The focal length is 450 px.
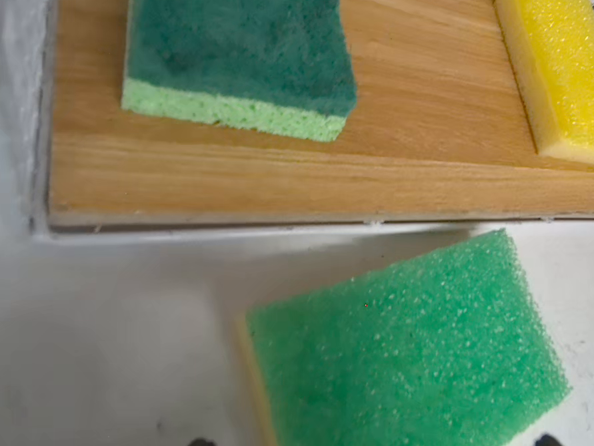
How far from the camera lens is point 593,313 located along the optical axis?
21.7 cm

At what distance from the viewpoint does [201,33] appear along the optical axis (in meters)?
0.138

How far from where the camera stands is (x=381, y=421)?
0.450ft

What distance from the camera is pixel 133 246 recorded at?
0.148 metres

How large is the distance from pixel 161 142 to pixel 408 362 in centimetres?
10.2

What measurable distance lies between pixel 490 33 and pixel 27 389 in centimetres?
24.8

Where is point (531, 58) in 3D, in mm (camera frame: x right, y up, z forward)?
(125, 83, 220)

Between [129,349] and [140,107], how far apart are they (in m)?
0.066

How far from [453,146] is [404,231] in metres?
0.046

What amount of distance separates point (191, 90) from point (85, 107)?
0.030 meters

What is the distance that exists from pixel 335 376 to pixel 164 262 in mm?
62

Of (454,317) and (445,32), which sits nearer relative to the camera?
(454,317)

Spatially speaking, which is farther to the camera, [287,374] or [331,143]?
[331,143]

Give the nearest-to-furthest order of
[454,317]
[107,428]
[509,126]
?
[107,428]
[454,317]
[509,126]

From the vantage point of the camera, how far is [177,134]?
0.148 metres

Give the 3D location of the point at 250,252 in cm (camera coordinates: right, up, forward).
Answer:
(-1.5, -0.9, 16.0)

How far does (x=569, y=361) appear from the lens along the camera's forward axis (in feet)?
0.653

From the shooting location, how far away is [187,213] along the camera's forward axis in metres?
0.143

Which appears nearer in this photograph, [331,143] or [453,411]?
[453,411]

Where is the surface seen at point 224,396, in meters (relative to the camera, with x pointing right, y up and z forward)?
(-0.020, -0.048, 0.143)

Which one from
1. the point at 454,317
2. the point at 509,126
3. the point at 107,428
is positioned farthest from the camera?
the point at 509,126

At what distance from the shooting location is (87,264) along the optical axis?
14.2 cm

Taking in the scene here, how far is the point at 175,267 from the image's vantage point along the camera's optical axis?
150 mm
